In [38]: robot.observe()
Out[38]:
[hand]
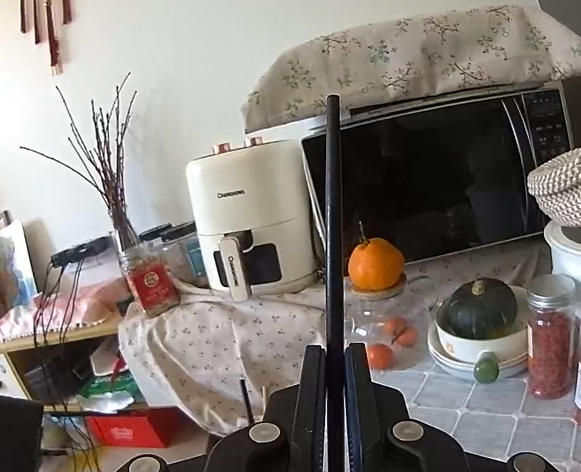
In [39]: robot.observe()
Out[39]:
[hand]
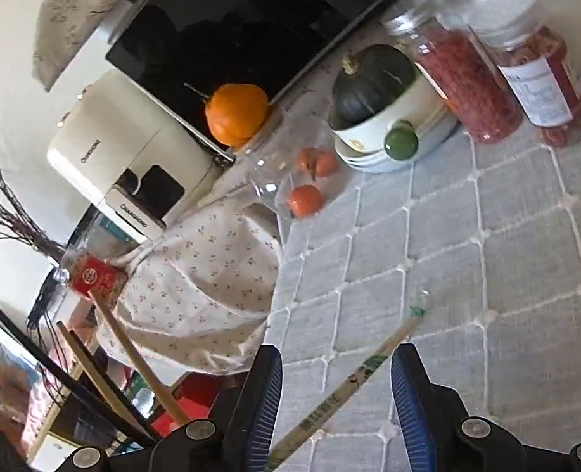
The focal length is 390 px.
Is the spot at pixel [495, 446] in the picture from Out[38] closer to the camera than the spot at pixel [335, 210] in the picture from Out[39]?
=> Yep
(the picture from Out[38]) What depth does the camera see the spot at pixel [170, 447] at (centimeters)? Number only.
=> 96.4
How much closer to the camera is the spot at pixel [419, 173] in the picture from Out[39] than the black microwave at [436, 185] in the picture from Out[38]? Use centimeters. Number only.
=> 20.9
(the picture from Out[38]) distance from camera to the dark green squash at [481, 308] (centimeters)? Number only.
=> 45.5
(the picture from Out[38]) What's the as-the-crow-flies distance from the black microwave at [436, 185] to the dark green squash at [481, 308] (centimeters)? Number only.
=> 22.0
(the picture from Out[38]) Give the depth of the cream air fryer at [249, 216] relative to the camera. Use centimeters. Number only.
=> 71.0
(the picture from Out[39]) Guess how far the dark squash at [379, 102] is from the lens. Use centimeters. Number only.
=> 37.3
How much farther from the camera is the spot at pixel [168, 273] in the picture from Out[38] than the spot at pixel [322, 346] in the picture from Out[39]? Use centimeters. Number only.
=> 49.1
